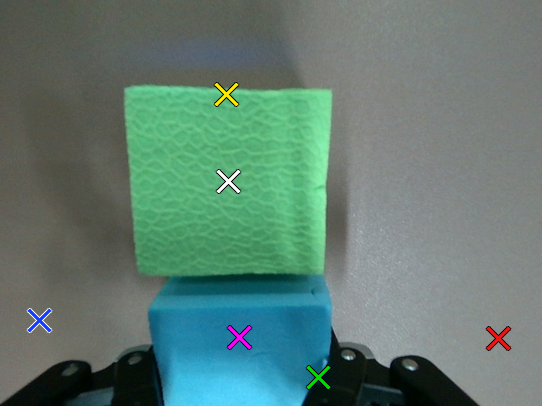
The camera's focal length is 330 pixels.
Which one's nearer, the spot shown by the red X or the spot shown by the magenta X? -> spot shown by the magenta X
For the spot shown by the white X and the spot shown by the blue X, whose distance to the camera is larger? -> spot shown by the blue X
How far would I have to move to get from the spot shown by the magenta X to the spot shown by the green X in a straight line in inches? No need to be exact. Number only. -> 1
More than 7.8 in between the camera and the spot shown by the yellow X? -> No.
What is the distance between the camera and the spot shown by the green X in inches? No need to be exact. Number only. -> 4
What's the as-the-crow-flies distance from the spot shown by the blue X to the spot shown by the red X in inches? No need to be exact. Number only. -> 10
